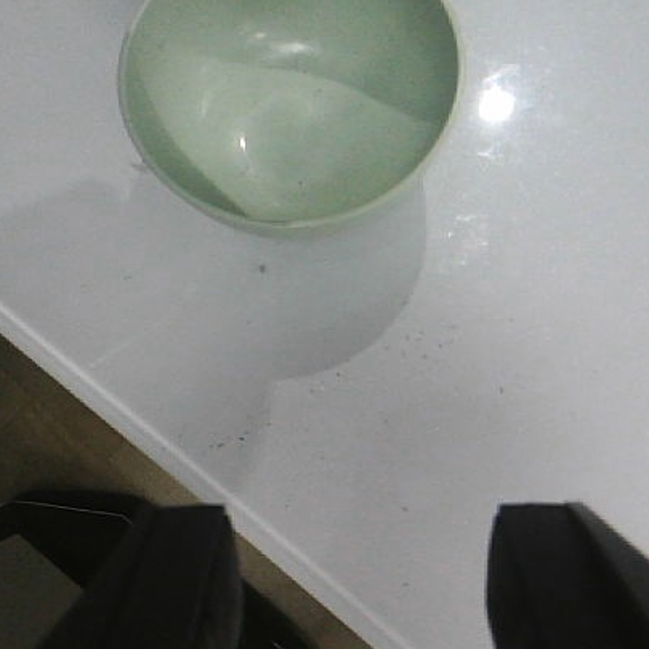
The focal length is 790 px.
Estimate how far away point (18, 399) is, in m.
1.118
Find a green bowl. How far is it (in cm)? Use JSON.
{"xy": [282, 104], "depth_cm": 37.6}
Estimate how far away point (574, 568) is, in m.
0.096
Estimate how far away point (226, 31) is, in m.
0.351
